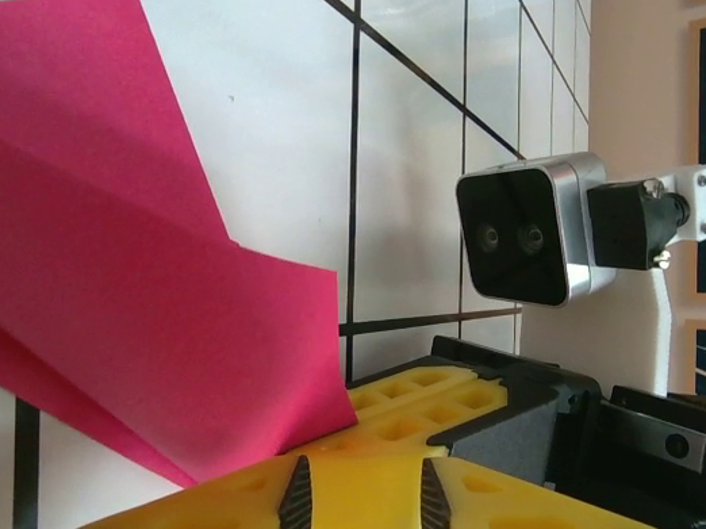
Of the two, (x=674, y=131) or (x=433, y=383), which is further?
(x=674, y=131)

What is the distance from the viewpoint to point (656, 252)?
0.465 ft

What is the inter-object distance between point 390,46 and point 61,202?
14.1 centimetres

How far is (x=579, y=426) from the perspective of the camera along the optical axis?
0.142 m

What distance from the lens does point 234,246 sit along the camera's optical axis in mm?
122

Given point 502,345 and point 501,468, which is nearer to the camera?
point 501,468

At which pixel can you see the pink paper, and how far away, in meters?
(131, 256), 0.099 meters

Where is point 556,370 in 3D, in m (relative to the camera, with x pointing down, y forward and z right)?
(0.031, 0.153, 0.059)

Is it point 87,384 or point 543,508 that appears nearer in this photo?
point 543,508

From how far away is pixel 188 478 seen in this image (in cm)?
11.4

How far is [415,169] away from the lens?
214 millimetres

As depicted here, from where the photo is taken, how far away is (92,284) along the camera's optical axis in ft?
0.305

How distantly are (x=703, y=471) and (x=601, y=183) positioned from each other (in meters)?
0.079

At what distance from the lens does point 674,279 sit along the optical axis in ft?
1.995

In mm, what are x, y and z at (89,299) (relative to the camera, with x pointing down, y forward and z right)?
(6, 93, -46)

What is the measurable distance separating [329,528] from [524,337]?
3.98 inches

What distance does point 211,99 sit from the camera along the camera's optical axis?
0.122 m

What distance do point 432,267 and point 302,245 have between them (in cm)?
9.1
